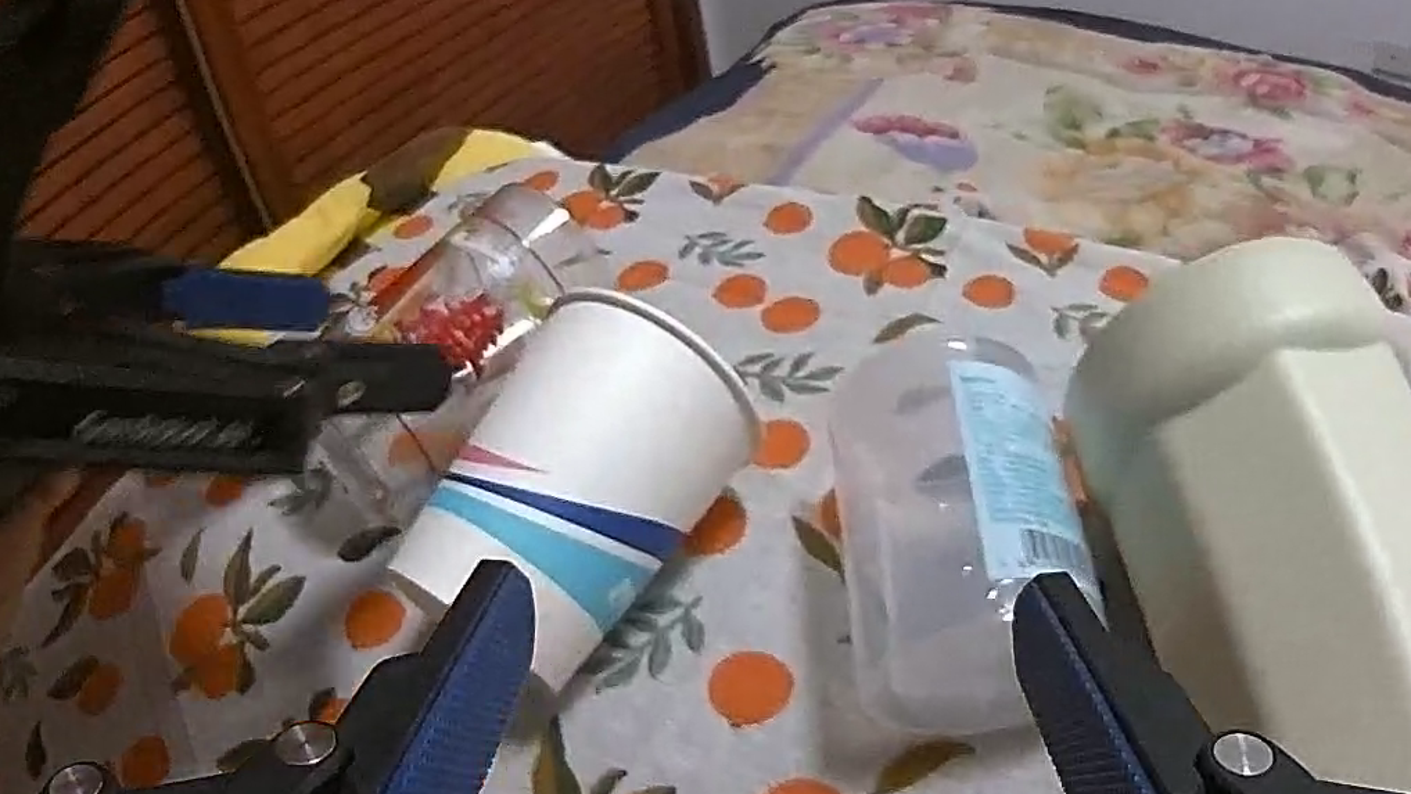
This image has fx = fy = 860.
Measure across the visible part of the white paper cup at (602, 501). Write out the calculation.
Actual size ≈ 5.6 cm
Endpoints: (485, 415), (673, 553)
Size in pixels = √((673 - 485)² + (553 - 415)²) = 233 px
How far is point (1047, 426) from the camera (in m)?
0.191
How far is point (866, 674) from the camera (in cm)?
17.2
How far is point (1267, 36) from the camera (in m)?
1.677
